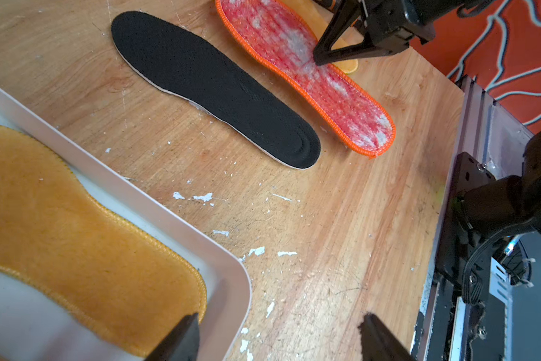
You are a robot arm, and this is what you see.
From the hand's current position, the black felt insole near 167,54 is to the left.
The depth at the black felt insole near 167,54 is nine inches.
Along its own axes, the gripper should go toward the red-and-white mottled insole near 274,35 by zero inches to the left and four inches up.
